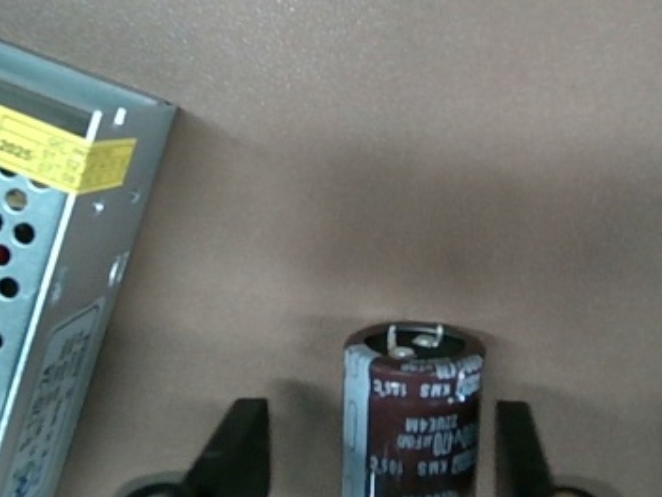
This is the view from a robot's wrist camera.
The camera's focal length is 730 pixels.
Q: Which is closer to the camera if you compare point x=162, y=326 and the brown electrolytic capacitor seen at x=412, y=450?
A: The nearer one is the brown electrolytic capacitor seen at x=412, y=450.
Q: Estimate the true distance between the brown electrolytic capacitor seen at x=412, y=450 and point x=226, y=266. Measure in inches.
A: My estimate is 2.4 inches.
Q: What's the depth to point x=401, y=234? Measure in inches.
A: That's 6.6 inches.
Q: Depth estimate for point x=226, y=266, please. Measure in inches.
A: Roughly 6.9 inches.
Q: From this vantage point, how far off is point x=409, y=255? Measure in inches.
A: Close to 6.6 inches.
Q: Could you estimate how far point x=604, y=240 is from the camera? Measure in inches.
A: Depth: 6.3 inches.
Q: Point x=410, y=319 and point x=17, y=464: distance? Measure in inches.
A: roughly 3.4 inches
